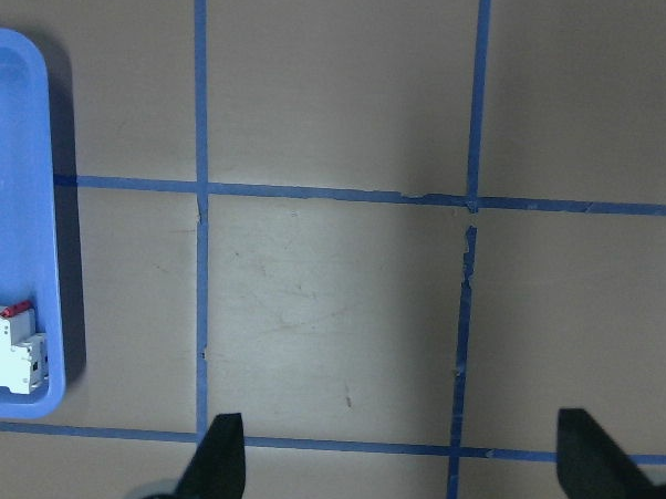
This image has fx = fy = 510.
Measured only along the gripper's pointing direction, how far away from the fingertips is the blue tray at (28, 232)?
=> 30.2cm.
If the gripper were to line up with the blue tray at (28, 232), would it shift left or right?
=> Left.
In the wrist-mounted camera's frame, is an up or a down shift needed to point at the blue tray at (28, 232)?
=> Up.
